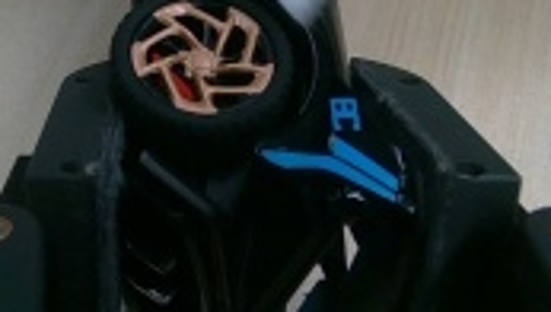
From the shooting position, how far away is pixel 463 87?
171 mm

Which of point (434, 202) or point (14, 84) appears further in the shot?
point (14, 84)

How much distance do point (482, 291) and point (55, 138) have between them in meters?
0.050

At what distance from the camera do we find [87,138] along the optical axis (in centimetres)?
7.8

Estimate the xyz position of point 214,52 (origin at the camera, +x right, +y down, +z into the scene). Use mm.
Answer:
(-8, -13, 89)

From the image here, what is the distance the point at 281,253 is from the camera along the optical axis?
0.291 feet

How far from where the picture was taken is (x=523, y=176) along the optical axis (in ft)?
0.531

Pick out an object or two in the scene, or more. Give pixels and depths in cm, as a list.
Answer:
- black toy car (221, 167): 8.8 cm

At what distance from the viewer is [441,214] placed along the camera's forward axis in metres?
0.076

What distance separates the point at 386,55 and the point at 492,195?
0.331 feet

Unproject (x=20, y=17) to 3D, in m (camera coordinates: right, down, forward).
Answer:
(-0.061, -0.033, 0.158)

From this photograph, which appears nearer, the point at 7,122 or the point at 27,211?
the point at 27,211

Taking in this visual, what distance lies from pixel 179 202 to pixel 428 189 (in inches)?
1.14

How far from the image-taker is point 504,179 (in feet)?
0.246

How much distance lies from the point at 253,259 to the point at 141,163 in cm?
1.9

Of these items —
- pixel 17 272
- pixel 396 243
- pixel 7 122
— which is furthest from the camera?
pixel 7 122

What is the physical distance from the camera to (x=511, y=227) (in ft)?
0.252

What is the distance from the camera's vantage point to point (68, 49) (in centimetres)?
15.6
